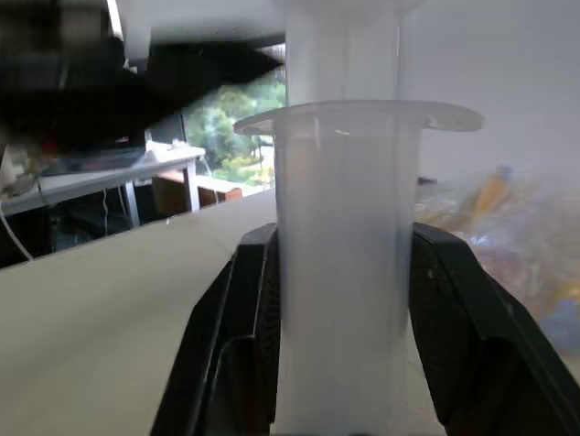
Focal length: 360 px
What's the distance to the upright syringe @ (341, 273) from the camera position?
3.2 in
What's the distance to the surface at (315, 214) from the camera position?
3.2 in
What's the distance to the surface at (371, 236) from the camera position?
3.2 in
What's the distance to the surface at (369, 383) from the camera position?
3.4 in
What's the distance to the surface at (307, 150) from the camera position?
3.1 in
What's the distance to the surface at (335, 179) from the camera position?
3.1 in
